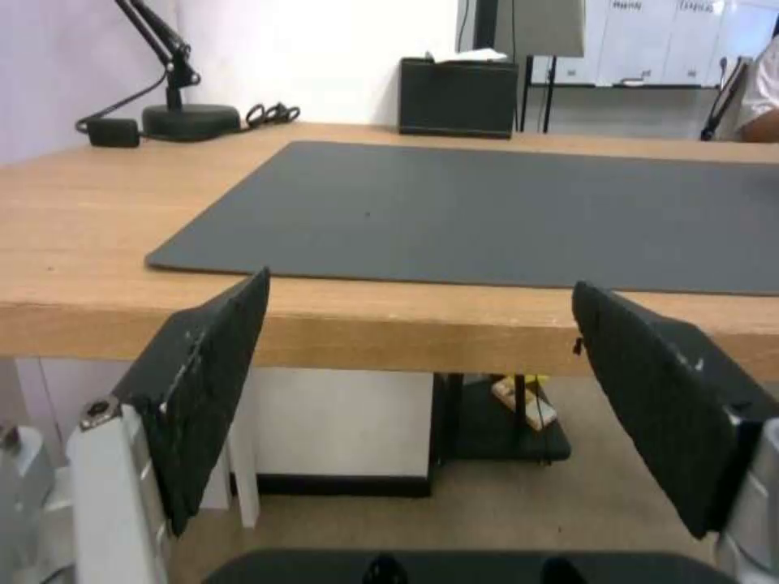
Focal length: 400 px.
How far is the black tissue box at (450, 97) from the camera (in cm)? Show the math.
Actual size ~ 20.3 cm
Edges: (399, 95), (515, 100)
Size in pixels = sqrt((515 - 399)**2 + (100 - 95)**2) = 116 px
Distance = focal length * actual size / size in pixels = 400 * 20.3 / 116 = 70.0 cm
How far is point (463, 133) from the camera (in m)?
0.705
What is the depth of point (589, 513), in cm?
111.6
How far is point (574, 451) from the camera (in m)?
1.288
